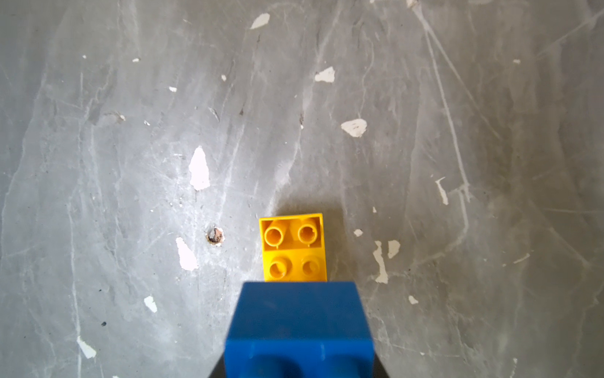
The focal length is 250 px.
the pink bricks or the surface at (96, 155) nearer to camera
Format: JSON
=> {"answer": null}
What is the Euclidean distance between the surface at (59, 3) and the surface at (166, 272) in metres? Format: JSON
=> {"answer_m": 0.156}
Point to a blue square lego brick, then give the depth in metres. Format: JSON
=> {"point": [299, 340], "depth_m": 0.057}
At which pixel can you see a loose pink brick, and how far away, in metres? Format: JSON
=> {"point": null, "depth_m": null}
